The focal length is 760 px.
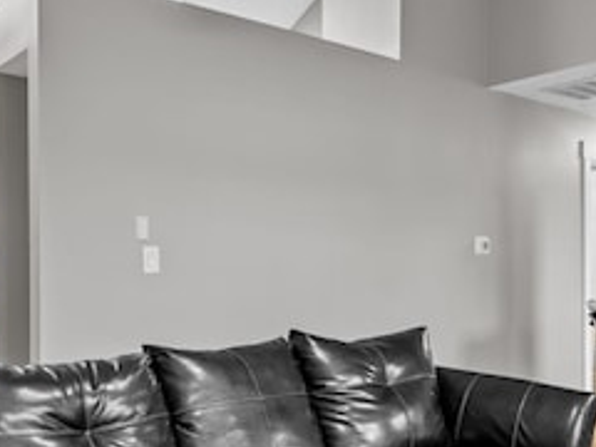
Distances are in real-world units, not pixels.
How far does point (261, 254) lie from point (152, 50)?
1119mm

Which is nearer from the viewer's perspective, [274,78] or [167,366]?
[167,366]

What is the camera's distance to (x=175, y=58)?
363cm

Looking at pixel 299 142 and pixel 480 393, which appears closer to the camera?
pixel 480 393

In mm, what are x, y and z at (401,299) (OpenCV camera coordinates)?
(616, 463, 4523)

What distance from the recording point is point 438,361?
15.4 feet

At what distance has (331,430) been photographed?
2.60 metres

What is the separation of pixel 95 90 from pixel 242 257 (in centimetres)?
106

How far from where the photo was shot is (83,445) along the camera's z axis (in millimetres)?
2056

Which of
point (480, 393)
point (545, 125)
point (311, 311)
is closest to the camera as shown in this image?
point (480, 393)

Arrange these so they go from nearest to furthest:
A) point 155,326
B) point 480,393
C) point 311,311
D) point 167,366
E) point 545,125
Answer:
point 167,366 < point 480,393 < point 155,326 < point 311,311 < point 545,125

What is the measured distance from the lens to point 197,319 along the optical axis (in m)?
3.60

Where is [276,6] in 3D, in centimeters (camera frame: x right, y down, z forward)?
(-17, -173, 626)

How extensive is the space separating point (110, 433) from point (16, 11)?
2256 millimetres

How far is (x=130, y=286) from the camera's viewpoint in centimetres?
338

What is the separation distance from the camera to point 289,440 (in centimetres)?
244

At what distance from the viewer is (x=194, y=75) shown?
3.70 metres

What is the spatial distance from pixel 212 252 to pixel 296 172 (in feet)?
2.29

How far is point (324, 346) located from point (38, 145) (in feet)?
4.79

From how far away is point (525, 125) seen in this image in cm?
544

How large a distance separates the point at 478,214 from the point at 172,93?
234 cm

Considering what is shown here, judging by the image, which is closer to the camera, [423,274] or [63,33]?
[63,33]

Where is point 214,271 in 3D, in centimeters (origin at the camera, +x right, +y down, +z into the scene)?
(-41, 24, 369)
